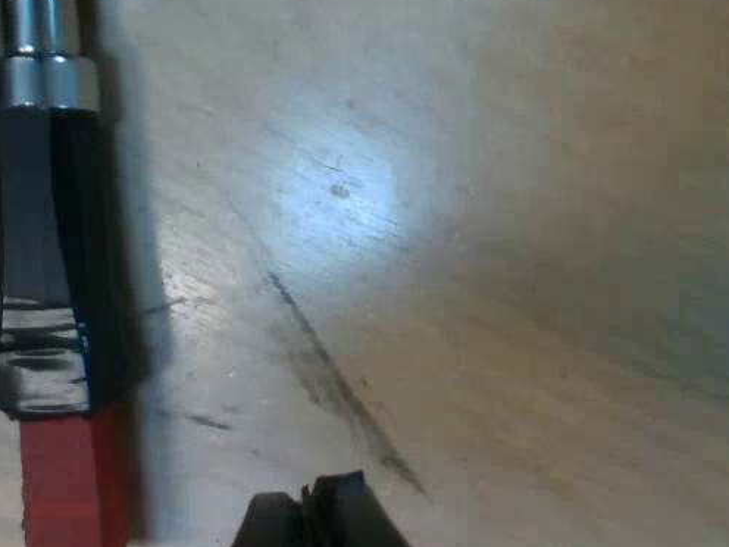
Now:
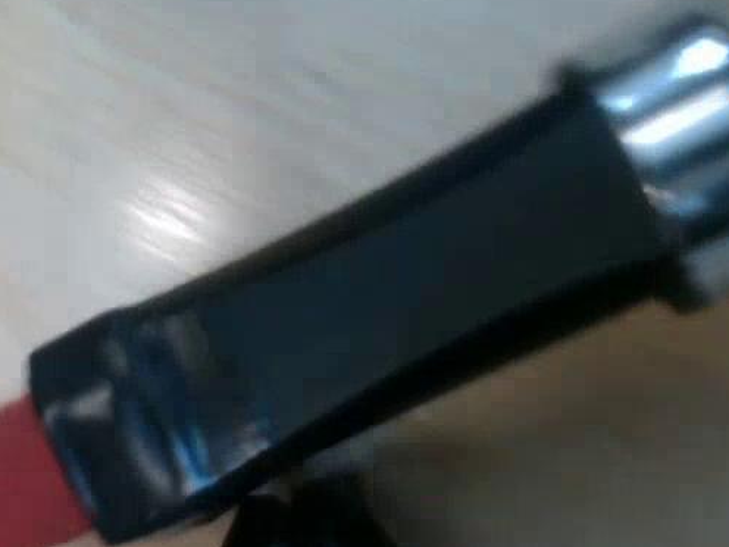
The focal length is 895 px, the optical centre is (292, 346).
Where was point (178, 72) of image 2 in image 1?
out of view
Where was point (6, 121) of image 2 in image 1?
out of view
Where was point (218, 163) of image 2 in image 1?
out of view
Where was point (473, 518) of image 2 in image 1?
out of view
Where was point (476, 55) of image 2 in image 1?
out of view
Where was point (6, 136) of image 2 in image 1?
out of view
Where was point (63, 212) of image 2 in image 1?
out of view
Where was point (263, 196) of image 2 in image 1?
out of view
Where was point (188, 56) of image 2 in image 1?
out of view
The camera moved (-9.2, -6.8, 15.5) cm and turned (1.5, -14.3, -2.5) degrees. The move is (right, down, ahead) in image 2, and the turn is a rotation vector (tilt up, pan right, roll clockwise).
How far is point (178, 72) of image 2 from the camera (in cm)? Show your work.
Same point in image 1: out of view, so can't triangulate
Estimated depth ≈ 11.1 cm
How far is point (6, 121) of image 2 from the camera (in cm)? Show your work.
Same point in image 1: out of view, so can't triangulate
Estimated depth ≈ 12.4 cm
